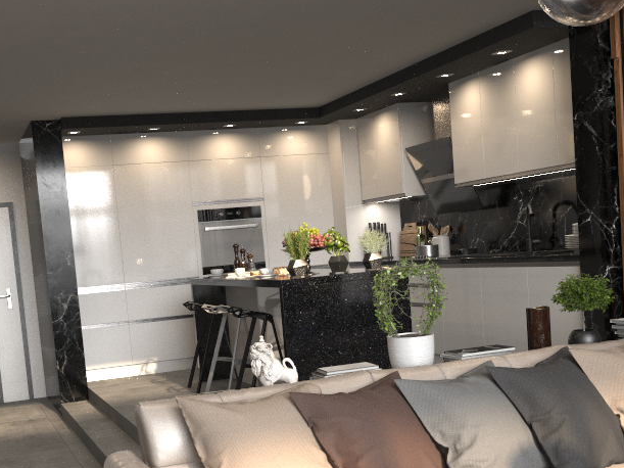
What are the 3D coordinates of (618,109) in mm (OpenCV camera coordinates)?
(1812, -720, 5629)

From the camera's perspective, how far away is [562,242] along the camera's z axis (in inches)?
273

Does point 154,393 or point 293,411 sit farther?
point 154,393

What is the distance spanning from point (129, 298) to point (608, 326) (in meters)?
4.52

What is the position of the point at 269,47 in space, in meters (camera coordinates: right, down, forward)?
(-0.29, -1.19, 5.96)

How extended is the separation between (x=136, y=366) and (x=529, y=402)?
5532 millimetres

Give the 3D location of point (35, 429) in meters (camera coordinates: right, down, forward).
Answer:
(-2.34, 1.64, 7.27)

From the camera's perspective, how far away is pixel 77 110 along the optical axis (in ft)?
24.9

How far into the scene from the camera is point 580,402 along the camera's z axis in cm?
359

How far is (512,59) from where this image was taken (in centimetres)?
670

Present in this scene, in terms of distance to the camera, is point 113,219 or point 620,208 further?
point 113,219

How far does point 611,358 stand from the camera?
382cm

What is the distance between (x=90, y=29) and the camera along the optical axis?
502 centimetres

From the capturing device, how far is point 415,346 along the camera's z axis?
13.3 feet

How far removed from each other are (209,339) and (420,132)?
111 inches

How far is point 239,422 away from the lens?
10.4ft

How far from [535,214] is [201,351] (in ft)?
9.49

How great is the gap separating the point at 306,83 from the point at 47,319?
3236 millimetres

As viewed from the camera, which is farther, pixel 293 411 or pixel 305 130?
pixel 305 130

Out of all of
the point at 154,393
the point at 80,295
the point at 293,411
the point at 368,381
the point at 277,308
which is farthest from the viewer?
the point at 80,295

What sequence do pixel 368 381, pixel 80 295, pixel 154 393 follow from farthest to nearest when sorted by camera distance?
1. pixel 80 295
2. pixel 154 393
3. pixel 368 381

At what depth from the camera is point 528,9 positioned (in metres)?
5.70

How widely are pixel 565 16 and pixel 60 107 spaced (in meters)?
5.79
